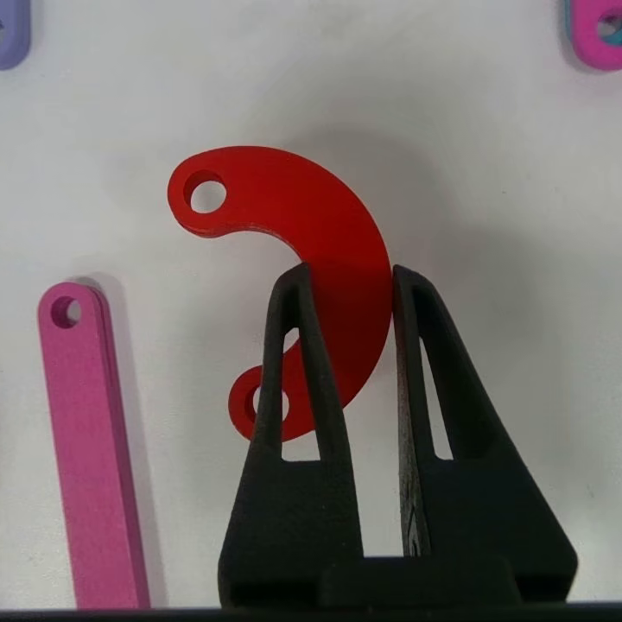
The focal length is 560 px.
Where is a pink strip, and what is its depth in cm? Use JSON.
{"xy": [77, 339], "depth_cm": 15.2}
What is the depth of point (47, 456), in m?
0.159
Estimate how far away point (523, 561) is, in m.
0.066
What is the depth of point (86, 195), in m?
0.161
